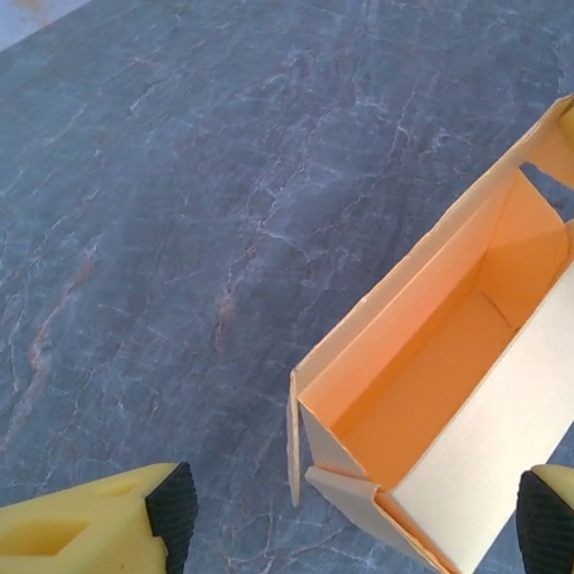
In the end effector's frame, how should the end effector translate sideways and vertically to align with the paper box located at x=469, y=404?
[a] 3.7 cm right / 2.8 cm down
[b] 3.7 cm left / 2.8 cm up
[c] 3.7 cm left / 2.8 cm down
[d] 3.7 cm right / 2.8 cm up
a
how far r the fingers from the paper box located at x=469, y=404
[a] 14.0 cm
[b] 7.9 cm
b
